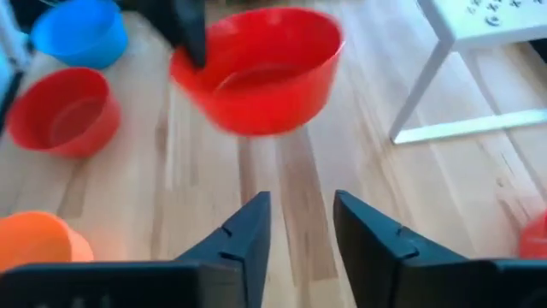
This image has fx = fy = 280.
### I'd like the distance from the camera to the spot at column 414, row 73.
~36.3 cm

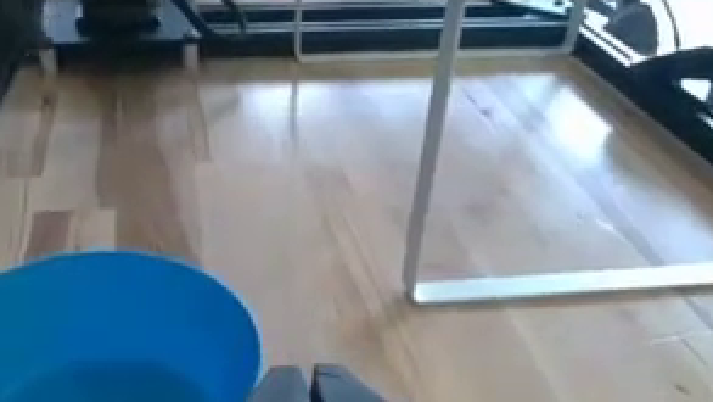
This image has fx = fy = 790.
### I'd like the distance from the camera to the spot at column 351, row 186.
~46.0 cm

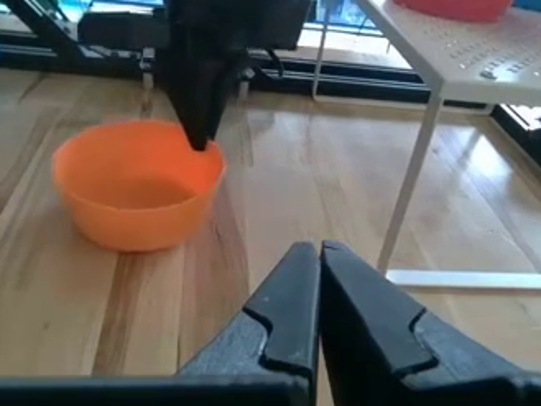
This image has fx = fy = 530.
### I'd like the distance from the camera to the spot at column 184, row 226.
~36.8 cm

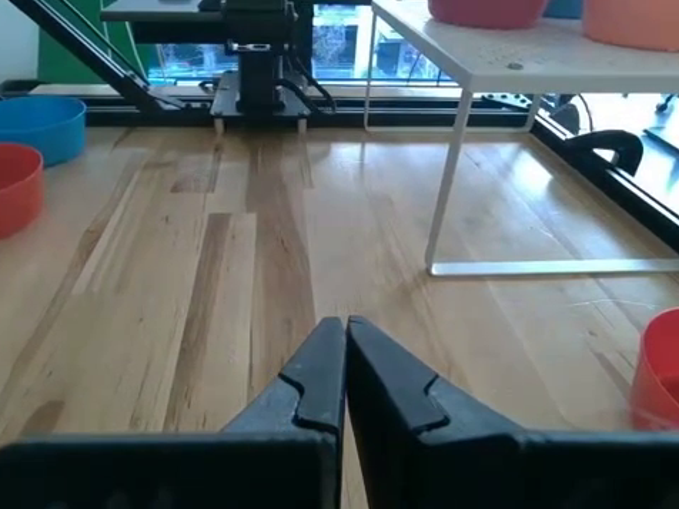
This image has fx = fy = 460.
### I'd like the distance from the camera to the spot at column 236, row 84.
~65.0 cm

